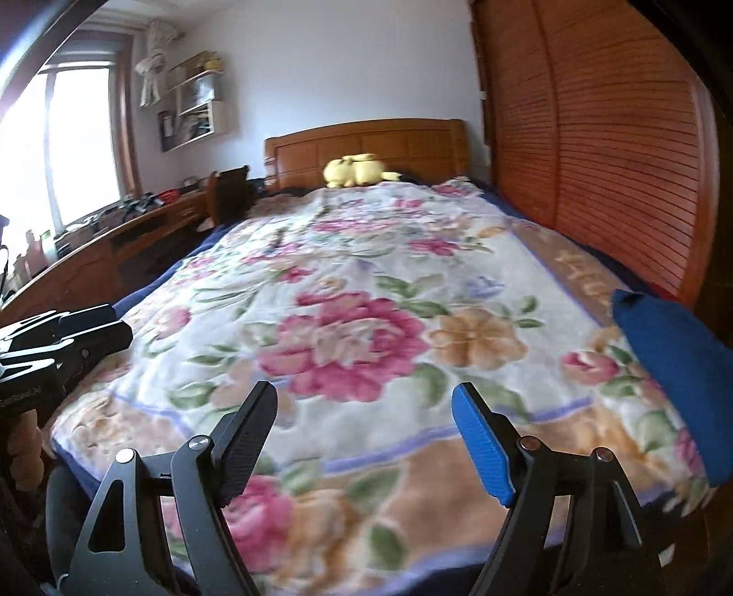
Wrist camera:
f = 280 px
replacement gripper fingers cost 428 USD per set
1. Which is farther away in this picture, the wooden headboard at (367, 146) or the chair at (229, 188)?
The wooden headboard.
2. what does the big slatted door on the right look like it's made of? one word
Wood
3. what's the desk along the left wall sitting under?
The desk is under the window.
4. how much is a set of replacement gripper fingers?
A set of replacement gripper fingers costs 428 USD.
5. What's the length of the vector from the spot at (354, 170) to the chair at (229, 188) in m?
0.526 m.
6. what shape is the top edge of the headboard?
gently curved arch
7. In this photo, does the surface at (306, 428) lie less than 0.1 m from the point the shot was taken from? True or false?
False.
